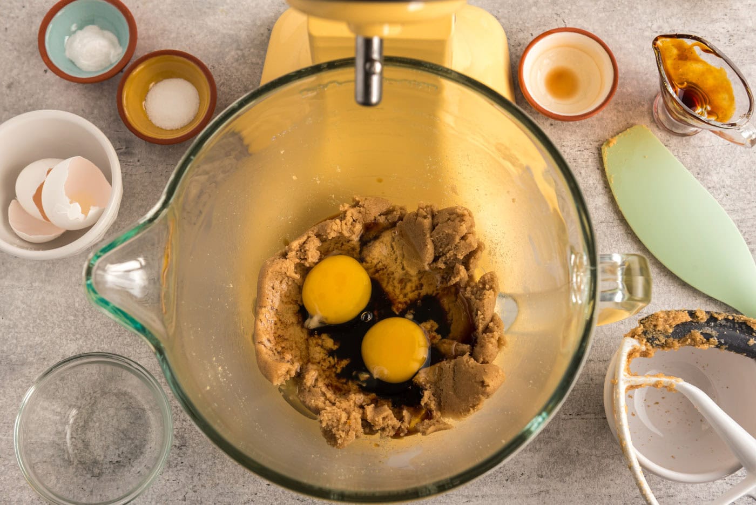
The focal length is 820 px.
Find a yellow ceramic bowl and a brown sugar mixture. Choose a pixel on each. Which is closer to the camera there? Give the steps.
Yellow ceramic bowl: at (155, 75), depth: about 53.0 cm
Brown sugar mixture: at (402, 288), depth: about 48.1 cm
Comparison: 48.1 < 53.0
Answer: brown sugar mixture
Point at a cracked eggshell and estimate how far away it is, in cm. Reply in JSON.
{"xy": [75, 194], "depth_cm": 49.7}
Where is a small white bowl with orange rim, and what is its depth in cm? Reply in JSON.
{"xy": [568, 74], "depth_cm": 54.0}
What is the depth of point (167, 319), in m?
0.419
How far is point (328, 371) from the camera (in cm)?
47.2
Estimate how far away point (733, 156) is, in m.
0.540
